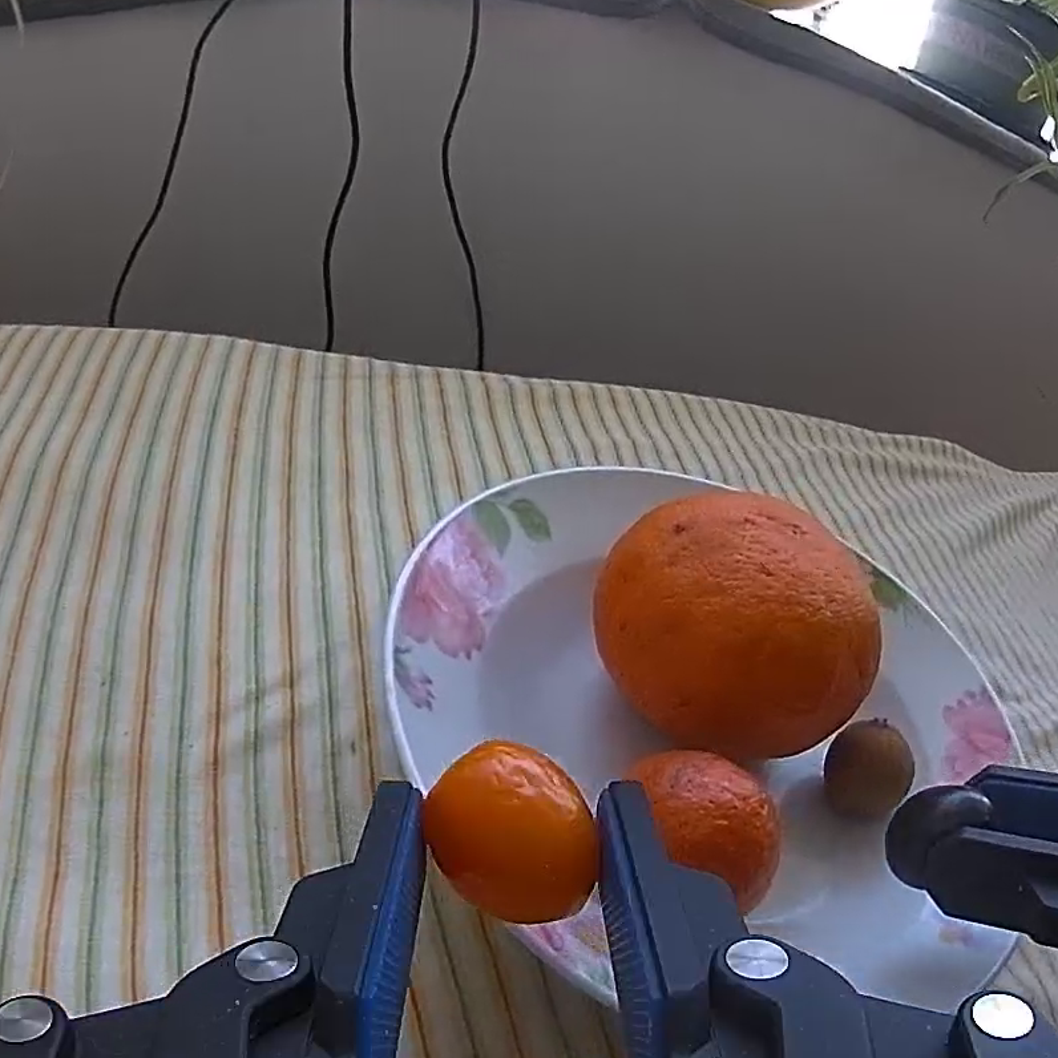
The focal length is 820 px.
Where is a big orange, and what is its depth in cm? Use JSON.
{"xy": [737, 620], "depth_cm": 17.1}
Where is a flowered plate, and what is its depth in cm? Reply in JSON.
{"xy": [493, 602], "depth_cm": 21.0}
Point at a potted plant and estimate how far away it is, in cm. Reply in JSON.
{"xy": [1009, 44], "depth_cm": 41.7}
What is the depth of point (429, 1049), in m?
0.14
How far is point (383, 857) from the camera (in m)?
0.10
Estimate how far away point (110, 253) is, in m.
0.40
